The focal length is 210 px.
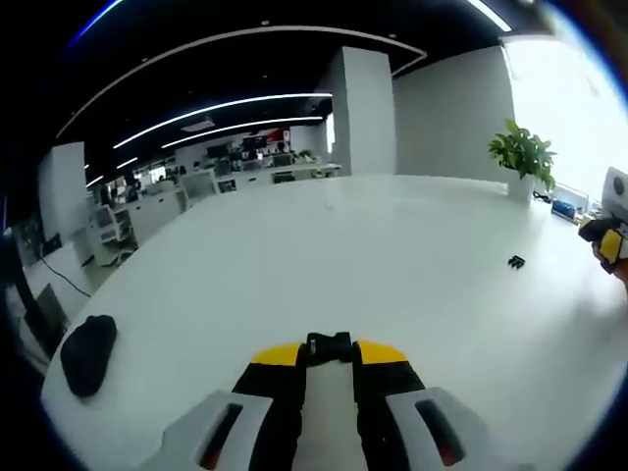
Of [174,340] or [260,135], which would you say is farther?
[260,135]

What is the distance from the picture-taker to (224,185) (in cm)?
213.3

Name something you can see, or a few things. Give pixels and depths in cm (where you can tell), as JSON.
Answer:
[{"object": "potted plant", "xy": [525, 157]}, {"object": "white table", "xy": [373, 255], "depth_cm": 24.7}]

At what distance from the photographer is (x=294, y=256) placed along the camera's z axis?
256mm

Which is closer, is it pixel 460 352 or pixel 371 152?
pixel 460 352

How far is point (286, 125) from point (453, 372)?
18.857ft

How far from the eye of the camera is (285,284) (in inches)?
8.00

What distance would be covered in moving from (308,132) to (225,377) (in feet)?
18.576

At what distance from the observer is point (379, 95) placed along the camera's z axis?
2.297 metres

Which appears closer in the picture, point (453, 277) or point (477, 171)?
point (453, 277)

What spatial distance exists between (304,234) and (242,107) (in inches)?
207.62

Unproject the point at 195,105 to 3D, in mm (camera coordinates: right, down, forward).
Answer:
(-2797, -3087, 3124)

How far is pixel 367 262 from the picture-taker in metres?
0.233

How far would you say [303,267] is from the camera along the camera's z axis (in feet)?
0.761

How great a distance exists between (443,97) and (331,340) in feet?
11.185

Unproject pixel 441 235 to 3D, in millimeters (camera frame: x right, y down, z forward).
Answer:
(186, -18, 291)

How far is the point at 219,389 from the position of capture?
0.096m

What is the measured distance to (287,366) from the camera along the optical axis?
8.3 cm
